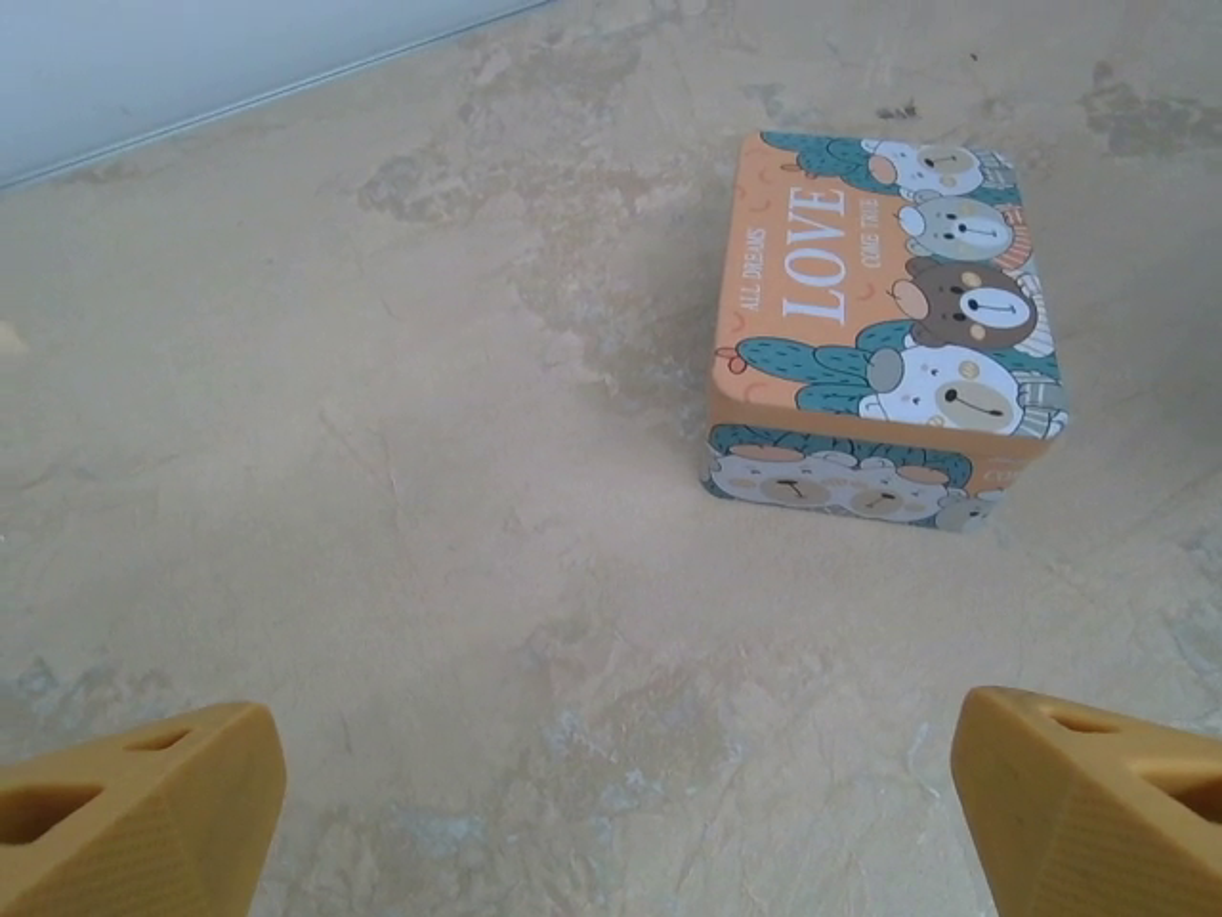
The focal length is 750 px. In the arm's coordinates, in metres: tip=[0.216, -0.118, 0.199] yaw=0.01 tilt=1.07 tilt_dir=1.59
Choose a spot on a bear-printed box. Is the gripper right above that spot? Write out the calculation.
Bear-printed box: at (888, 390)
Spot straight below the gripper: (622, 881)
Offset right in the image ≈ 0.101 m
Offset up in the image ≈ 0.151 m
Image right, in the arm's axes = (cos(yaw), sin(yaw)) = (cos(0.01), sin(0.01)) = (1.000, 0.010)
Image up, in the arm's axes = (-sin(yaw), cos(yaw)) = (-0.010, 1.000)
Move = offset right × image right + offset up × image up = 0.101 × (1.000, 0.010) + 0.151 × (-0.010, 1.000) = (0.099, 0.152) m
Target = tip + move = (0.216, -0.118) + (0.099, 0.152) = (0.315, 0.034) m
Distance to move = √(0.099² + 0.152²) = 0.181 m
Lined up (within 0.02 m)? 0.181 ≥ 0.02, so no
